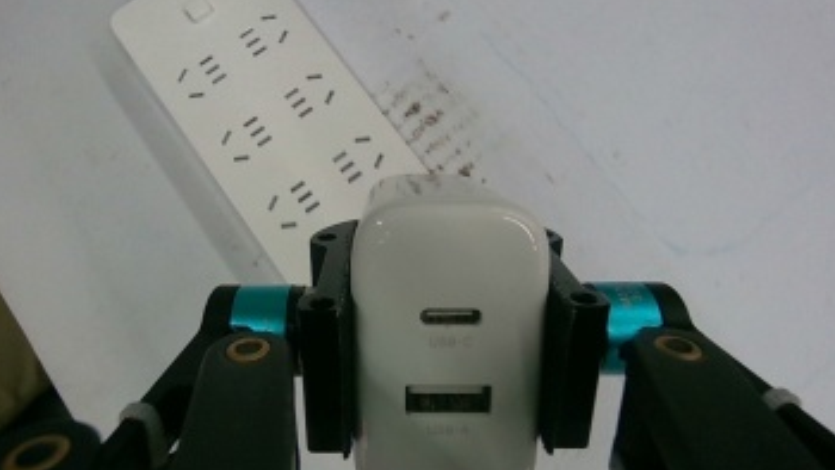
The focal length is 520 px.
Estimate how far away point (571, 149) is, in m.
0.279
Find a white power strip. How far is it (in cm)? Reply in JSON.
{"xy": [266, 115], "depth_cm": 25.8}
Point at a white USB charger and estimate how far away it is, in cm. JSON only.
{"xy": [447, 359], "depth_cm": 8.4}
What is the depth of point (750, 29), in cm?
28.6
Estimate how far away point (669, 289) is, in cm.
8.8
